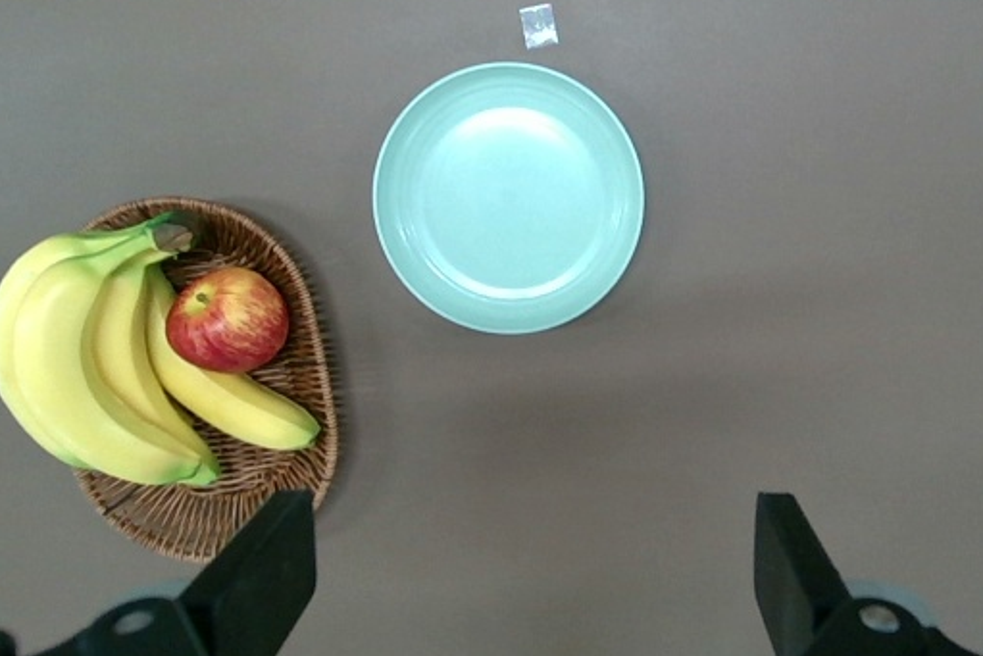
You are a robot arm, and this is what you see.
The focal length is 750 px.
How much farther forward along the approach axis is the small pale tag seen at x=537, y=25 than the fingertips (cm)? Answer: 40.7 centimeters
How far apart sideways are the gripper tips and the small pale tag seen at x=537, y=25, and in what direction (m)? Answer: Left 0.026 meters
